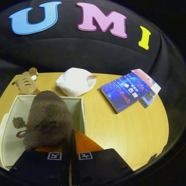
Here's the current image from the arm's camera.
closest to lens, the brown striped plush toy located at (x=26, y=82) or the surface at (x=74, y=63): the brown striped plush toy located at (x=26, y=82)
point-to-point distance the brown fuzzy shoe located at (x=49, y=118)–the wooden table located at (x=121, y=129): 0.33 meters
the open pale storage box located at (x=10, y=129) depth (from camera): 0.11 meters
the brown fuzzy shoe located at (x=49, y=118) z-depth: 0.11 meters
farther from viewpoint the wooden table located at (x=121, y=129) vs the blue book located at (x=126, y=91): the blue book
